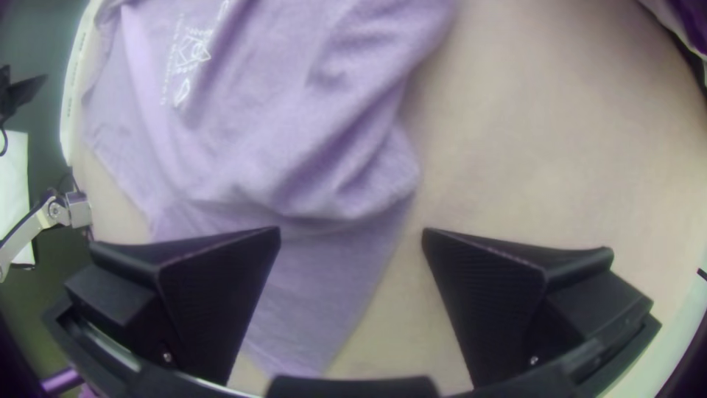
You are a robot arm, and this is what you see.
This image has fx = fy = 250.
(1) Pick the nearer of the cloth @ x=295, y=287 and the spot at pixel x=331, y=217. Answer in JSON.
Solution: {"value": "spot at pixel x=331, y=217"}
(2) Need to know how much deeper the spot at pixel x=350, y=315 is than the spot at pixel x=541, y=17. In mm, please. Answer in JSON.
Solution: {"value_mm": 47}
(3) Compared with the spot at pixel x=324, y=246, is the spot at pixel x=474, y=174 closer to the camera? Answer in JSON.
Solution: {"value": true}
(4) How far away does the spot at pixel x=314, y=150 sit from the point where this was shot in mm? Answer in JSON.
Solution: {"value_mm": 102}
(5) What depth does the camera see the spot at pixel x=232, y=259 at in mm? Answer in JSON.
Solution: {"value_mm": 69}
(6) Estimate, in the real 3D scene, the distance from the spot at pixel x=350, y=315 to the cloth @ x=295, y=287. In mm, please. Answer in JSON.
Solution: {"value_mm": 37}
